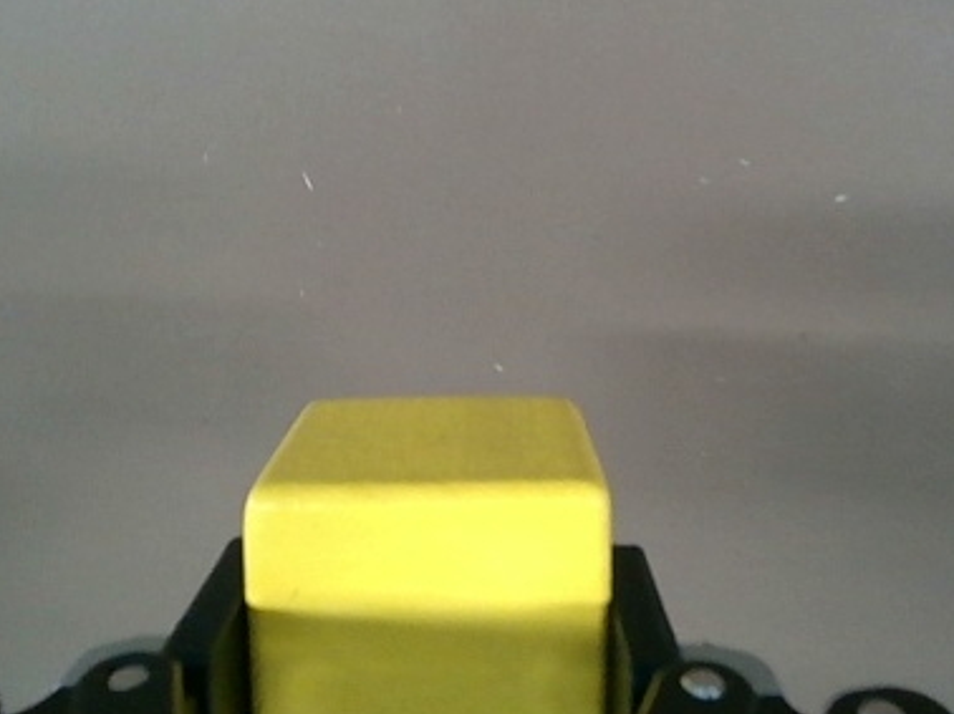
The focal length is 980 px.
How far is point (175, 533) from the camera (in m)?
0.398
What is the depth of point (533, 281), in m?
0.359
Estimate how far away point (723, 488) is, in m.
0.372
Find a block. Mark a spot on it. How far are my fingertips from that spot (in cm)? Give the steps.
Where the fingertips would meet: pixel (444, 596), depth ≈ 16.4 cm
Block: pixel (430, 616), depth ≈ 13.1 cm
Ahead = object depth − fingertip depth = 13.1 − 16.4 = -3.3 cm
Right of the fingertips ≈ 0.0 cm
Down from the fingertips ≈ -0.9 cm
Total distance = √(ahead² + right² + down²) = √((-3.3)² + 0.0² + (-0.9)²) = 3.4 cm
